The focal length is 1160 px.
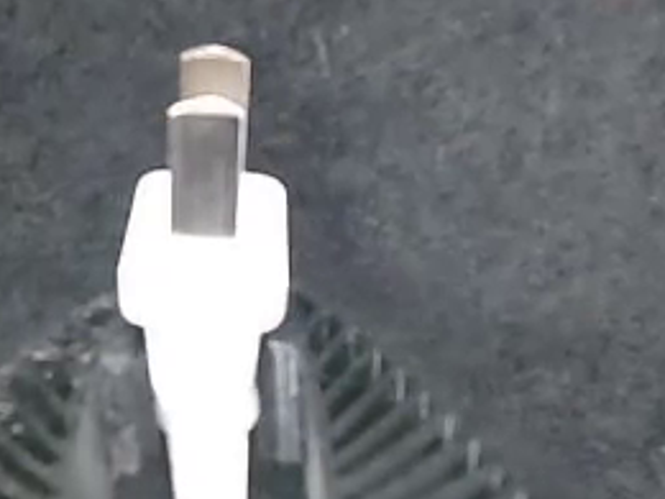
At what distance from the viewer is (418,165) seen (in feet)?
0.40

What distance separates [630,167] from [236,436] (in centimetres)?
5.0

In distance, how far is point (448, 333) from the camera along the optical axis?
0.13 meters

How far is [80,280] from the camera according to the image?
0.397 feet

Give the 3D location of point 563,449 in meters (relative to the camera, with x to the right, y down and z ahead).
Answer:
(0.026, 0.022, 0.134)

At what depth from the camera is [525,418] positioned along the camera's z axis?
0.13m

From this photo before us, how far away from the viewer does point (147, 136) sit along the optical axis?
11.7 cm

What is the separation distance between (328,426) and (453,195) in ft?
0.10

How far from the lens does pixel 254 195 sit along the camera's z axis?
11.5cm

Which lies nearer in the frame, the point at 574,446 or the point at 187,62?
the point at 187,62

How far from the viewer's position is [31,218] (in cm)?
11.8

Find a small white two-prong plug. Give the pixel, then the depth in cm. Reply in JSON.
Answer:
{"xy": [203, 257], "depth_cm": 11.0}

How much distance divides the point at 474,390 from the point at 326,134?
0.03 meters

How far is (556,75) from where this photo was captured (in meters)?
0.12

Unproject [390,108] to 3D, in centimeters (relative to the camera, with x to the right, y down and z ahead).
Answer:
(0.6, -1.4, 11.9)
